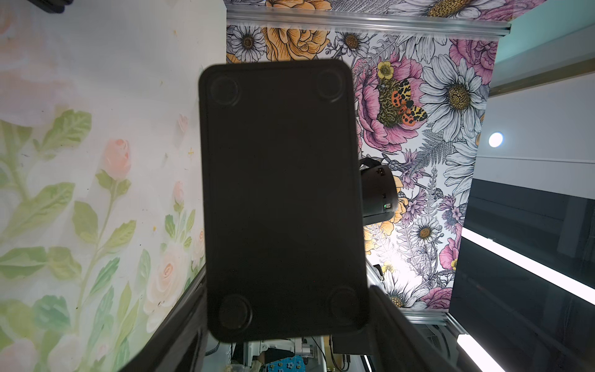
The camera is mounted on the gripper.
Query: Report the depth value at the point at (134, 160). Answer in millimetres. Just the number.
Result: 291
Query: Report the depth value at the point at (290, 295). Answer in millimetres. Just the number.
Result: 86
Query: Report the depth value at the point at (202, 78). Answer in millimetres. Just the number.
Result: 82
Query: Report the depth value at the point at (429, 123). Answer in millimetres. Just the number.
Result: 781
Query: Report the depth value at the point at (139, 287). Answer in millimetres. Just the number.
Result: 312
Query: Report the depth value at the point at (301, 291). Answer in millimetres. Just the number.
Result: 86
